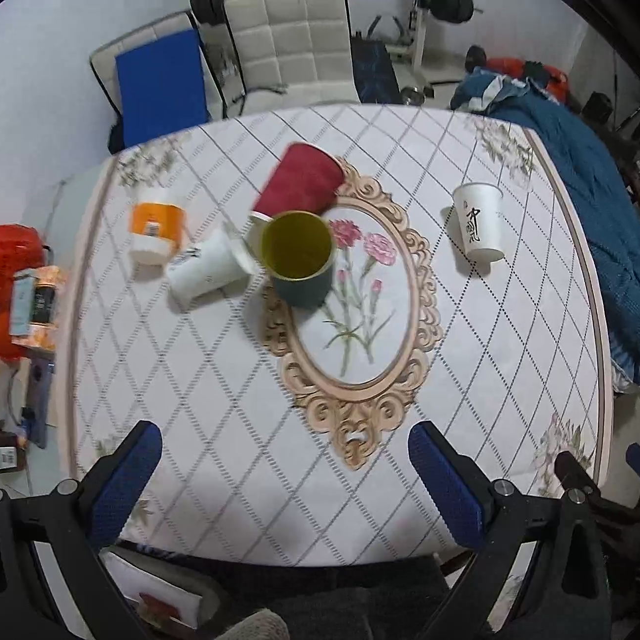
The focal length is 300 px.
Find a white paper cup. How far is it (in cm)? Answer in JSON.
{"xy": [219, 261], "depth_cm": 31.6}
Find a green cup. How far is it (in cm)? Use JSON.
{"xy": [299, 245], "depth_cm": 28.5}
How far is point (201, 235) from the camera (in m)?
0.395
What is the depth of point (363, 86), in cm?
112.1
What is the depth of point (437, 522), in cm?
28.0
